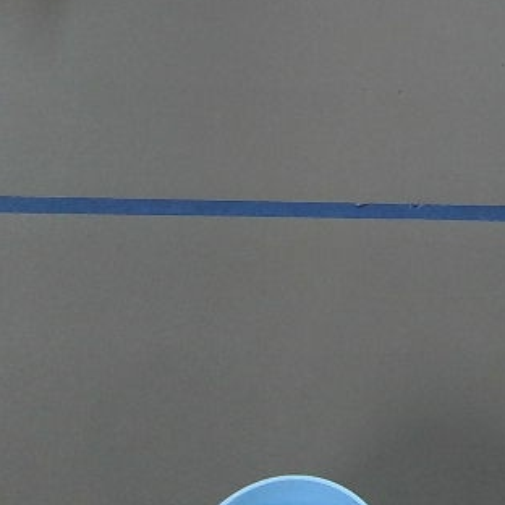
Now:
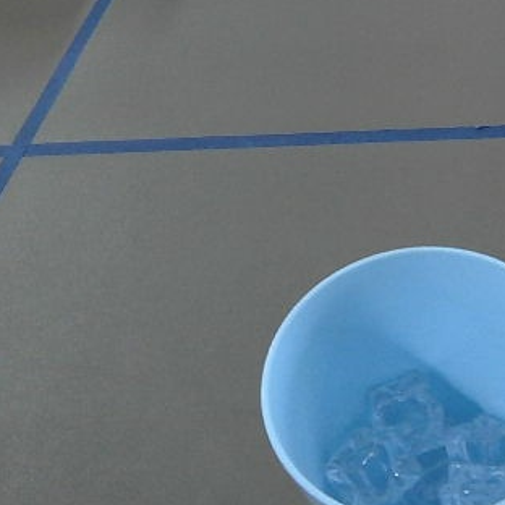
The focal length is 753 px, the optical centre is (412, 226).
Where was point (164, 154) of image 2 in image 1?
[62, 217]
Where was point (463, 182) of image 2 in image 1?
[341, 269]
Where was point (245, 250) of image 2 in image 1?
[145, 337]
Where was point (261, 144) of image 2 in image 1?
[156, 211]
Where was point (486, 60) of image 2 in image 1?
[371, 118]
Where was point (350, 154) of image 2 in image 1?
[240, 229]
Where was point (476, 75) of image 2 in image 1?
[361, 137]
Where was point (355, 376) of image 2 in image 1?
out of view
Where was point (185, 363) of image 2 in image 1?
[97, 456]
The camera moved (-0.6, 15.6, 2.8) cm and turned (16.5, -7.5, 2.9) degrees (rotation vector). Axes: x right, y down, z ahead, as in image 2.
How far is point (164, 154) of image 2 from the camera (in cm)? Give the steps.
In image 1: (62, 217)
Lens distortion: small
Without the rotation = (62, 217) rotated by (-16.5, 7.5, -2.9) degrees = (170, 450)
Parallax in y = 450 − 154 = 296 px
Pixels from centre = 450 − 226 = 224 px
Depth = (focal length × move down − pixels from centre × move ahead) / parallax = (753 × 15.6 − 224 × 2.8) / 296 = (11746.8 − 627.2) / 296 = 11119.6 / 296 = 37.6 cm
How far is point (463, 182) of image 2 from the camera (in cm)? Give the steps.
In image 1: (341, 269)
Lens distortion: small
Without the rotation = (341, 269) rotated by (-16.5, 7.5, -2.9) degrees = (447, 498)
Parallax in y = 498 − 182 = 316 px
Pixels from centre = 498 − 226 = 272 px
Depth = (focal length × move down − pixels from centre × move ahead) / parallax = (753 × 15.6 − 272 × 2.8) / 316 = (11746.8 − 761.6) / 316 = 10985.2 / 316 = 34.8 cm
